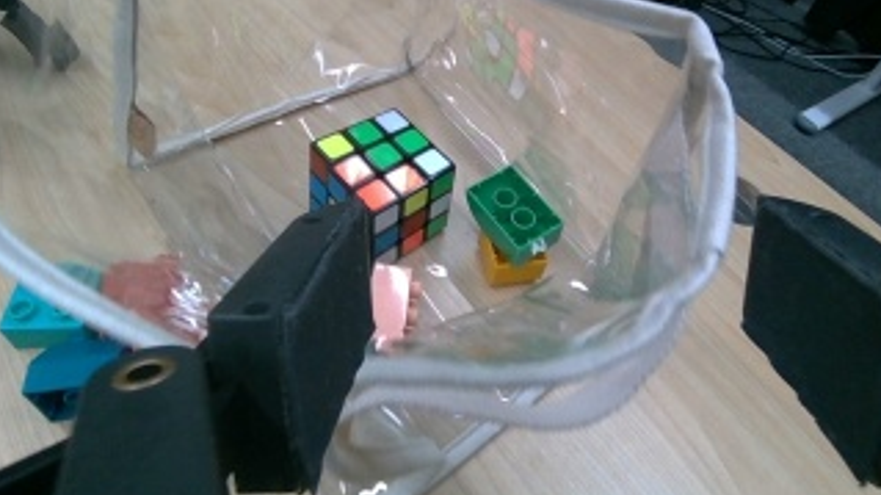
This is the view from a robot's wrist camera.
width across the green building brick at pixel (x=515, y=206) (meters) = 0.053
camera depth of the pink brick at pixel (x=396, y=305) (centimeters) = 29.4
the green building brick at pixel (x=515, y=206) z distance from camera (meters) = 0.328
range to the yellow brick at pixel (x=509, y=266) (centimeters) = 32.8
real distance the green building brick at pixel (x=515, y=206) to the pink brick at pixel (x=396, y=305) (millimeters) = 83
